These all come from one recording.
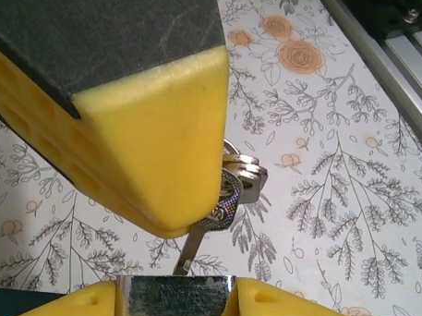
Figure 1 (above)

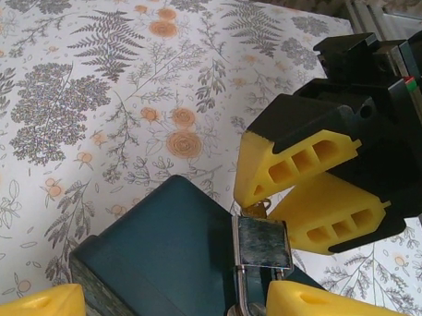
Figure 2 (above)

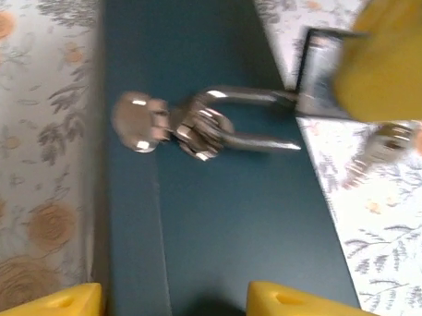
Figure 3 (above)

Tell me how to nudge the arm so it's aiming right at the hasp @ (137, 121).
1.2 cm left and 3.6 cm up, then it's aligned.
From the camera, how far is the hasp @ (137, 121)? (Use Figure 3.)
Approximately 11.1 cm.
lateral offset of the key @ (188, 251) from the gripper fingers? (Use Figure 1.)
0.4 cm right.
